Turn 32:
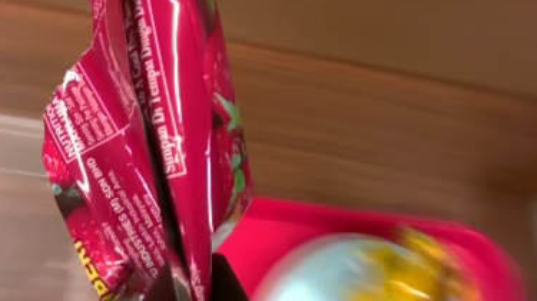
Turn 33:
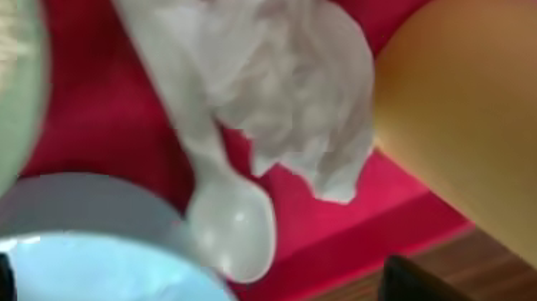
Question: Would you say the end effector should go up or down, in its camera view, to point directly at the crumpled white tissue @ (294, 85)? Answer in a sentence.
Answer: Seen from the hand camera, aiming at the crumpled white tissue @ (294, 85) calls for a shift up.

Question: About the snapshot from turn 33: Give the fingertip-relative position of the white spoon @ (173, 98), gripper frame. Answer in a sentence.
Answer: Using the gripper's own axes, the move from the fingertips to the white spoon @ (173, 98) is 0.8 centimeters to the left, 1.0 centimeters up and 6.8 centimeters forward.

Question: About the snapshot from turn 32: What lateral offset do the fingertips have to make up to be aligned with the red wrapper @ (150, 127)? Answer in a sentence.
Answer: Lining my fingers up with the red wrapper @ (150, 127) takes a sideways move of 0.8 centimeters to the left.

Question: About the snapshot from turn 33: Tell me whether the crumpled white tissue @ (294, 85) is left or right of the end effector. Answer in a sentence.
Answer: Measured against the claw, the crumpled white tissue @ (294, 85) lies right.

